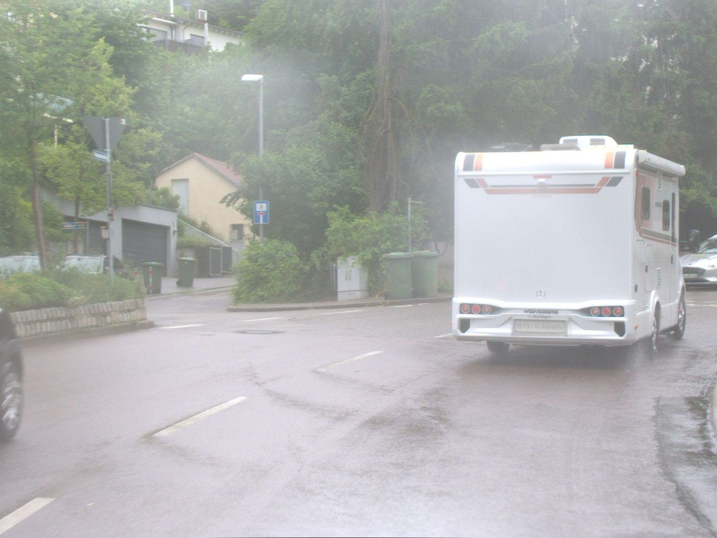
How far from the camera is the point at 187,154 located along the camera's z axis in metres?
76.9

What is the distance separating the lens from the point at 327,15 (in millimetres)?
61562

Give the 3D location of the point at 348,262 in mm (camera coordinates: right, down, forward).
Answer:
(-245, -160, 36846)

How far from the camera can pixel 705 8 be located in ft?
159

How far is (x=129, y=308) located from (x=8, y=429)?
13.2 metres

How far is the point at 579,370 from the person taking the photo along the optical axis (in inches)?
709

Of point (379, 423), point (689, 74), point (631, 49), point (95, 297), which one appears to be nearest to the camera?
point (379, 423)

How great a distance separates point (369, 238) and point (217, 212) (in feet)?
133

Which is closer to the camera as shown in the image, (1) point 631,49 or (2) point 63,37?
(2) point 63,37

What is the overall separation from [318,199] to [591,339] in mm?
23136

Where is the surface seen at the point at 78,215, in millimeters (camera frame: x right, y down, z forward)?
(-9940, -1869, 54310)

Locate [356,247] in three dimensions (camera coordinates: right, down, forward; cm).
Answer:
(-5, -52, 3708)

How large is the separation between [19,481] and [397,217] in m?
27.2

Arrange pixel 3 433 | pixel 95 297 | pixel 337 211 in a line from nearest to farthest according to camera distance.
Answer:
1. pixel 3 433
2. pixel 95 297
3. pixel 337 211

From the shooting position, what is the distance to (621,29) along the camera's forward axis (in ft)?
140

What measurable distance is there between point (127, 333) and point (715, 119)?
100 ft

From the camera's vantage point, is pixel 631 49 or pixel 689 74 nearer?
pixel 631 49

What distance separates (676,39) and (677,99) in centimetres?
191

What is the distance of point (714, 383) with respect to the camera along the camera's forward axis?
1731 centimetres

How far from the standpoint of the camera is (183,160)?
253 feet

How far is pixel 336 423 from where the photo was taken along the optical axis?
13.0 m

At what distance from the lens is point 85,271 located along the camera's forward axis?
24.8 m

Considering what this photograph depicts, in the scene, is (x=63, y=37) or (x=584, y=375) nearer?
(x=584, y=375)
